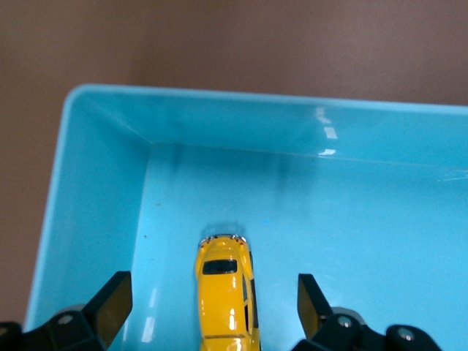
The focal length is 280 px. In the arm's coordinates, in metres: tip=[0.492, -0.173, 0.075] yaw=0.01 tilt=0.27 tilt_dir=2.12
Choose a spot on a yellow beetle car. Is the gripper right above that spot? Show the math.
Yellow beetle car: pixel (225, 292)
Where the gripper would land: (230, 262)
Gap right in the picture ≈ -0.003 m
Gap up in the picture ≈ -0.021 m
Picture right, in the arm's axes = (cos(yaw), sin(yaw)) = (cos(0.01), sin(0.01)) = (1.000, 0.010)
Picture up, in the arm's axes = (-sin(yaw), cos(yaw)) = (-0.010, 1.000)
Move = gap right * picture right + gap up * picture up = -0.003 * (1.000, 0.010) + (-0.021) * (-0.010, 1.000) = (-0.003, -0.021) m
Target = tip + move = (0.492, -0.173) + (-0.003, -0.021) = (0.489, -0.194) m
Distance to move = sqrt((-0.003)^2 + (-0.021)^2) = 0.021 m
Lined up (within 0.02 m)? 0.021 >= 0.02, so no
